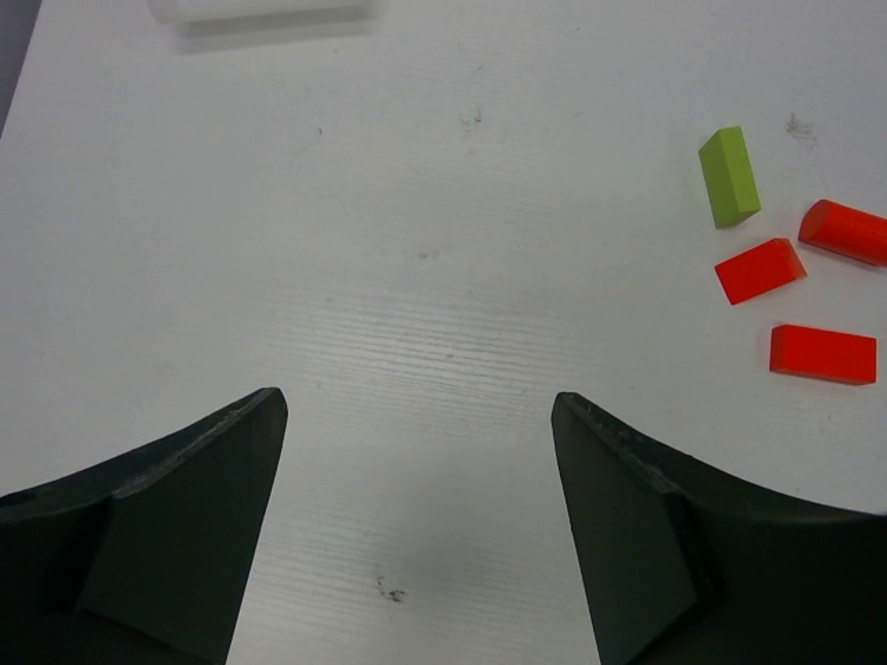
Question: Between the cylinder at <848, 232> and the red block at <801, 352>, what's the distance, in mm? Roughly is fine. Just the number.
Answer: 70

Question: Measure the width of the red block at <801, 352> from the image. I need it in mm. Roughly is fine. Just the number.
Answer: 26

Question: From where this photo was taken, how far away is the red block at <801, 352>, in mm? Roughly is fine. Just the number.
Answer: 288

